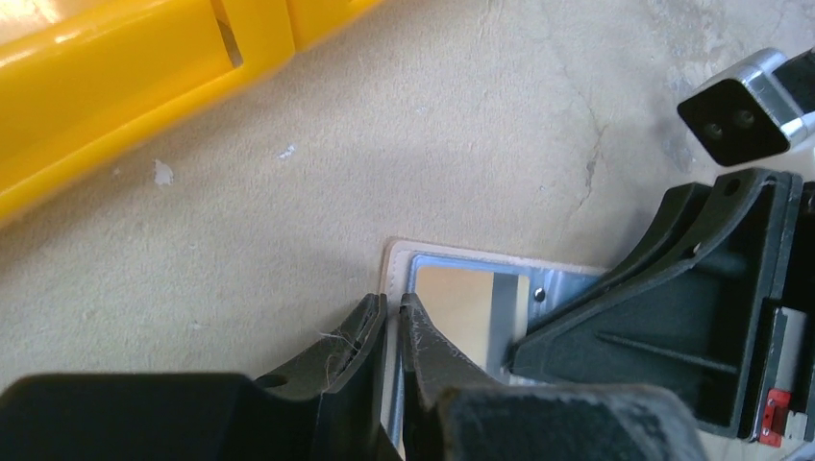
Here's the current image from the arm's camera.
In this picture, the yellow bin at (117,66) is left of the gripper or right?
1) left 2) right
1) left
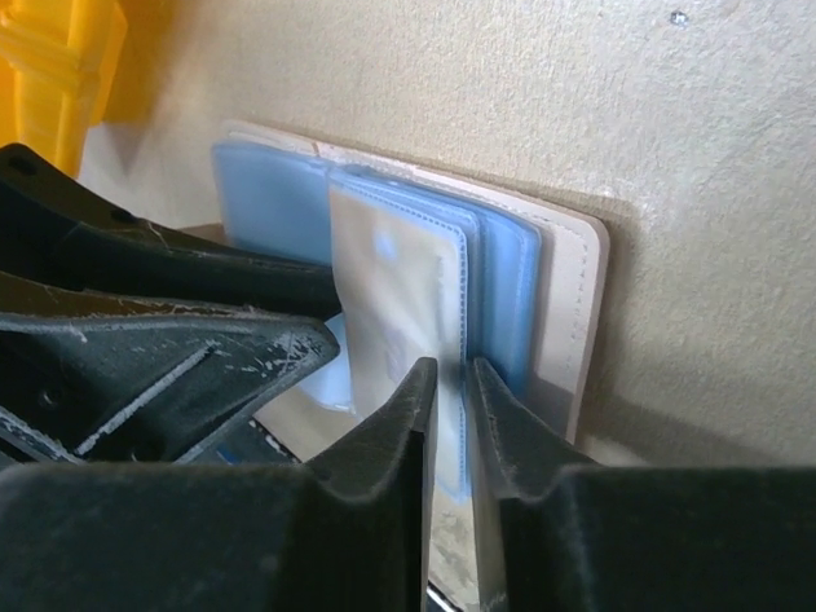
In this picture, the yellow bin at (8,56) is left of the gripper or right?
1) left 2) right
1) left
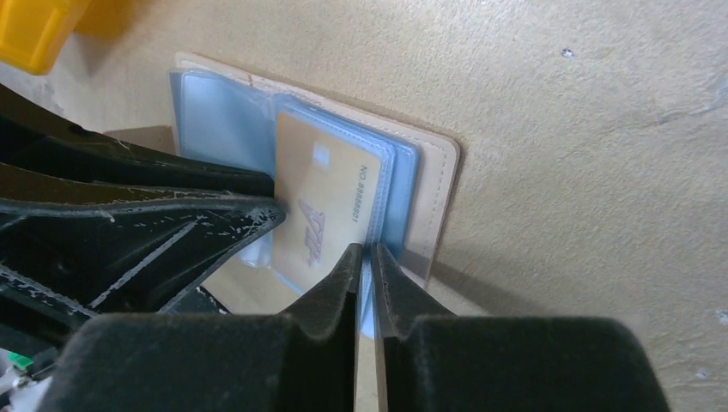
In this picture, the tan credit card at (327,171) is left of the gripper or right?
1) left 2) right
1) left
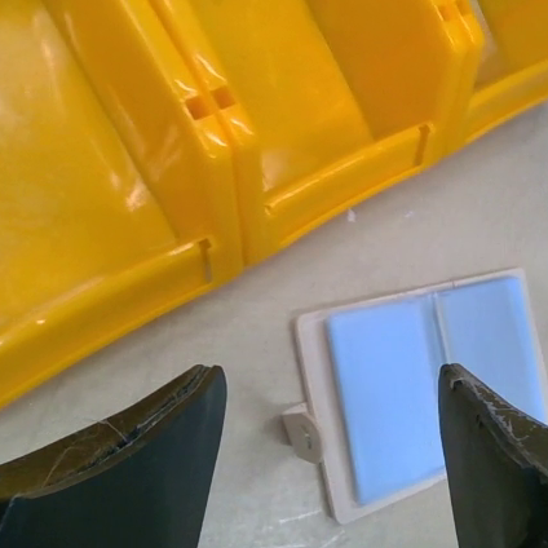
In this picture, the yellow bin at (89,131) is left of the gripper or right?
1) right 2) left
2) left
